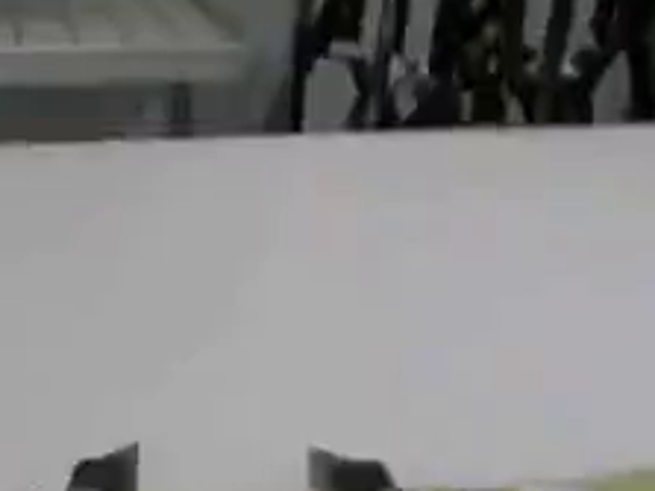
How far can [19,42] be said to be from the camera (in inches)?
39.42

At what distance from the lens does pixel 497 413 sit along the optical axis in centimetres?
36.9

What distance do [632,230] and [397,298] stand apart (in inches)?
6.54

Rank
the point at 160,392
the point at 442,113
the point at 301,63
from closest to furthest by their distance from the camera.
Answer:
the point at 160,392 → the point at 301,63 → the point at 442,113

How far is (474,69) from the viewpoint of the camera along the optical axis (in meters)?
1.293

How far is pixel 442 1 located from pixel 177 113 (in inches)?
17.04

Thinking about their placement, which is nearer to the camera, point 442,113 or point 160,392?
point 160,392

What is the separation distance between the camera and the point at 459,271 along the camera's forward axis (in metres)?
0.472

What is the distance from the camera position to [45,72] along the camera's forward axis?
952 mm

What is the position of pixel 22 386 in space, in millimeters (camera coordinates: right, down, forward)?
(-112, 52, 342)

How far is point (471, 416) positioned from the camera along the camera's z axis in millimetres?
364

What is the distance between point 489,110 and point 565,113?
0.178 metres

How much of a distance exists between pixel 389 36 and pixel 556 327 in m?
0.830

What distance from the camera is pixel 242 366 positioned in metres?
0.374

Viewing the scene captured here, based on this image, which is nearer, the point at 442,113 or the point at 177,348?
the point at 177,348

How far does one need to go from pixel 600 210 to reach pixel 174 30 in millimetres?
671

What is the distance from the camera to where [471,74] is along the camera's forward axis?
4.234 feet

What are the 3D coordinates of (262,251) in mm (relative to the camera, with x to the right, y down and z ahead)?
(-32, 3, 467)

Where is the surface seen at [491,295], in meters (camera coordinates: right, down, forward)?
(0.072, 0.022, 0.454)

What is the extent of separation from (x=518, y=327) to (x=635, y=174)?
0.751ft

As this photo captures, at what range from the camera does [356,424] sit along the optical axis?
0.349m

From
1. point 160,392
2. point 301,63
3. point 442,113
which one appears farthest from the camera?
point 442,113
